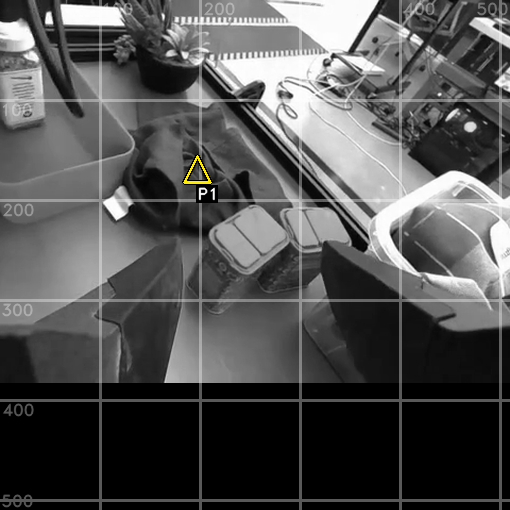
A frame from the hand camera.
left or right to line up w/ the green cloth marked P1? left
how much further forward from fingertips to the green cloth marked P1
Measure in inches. 10.7 in
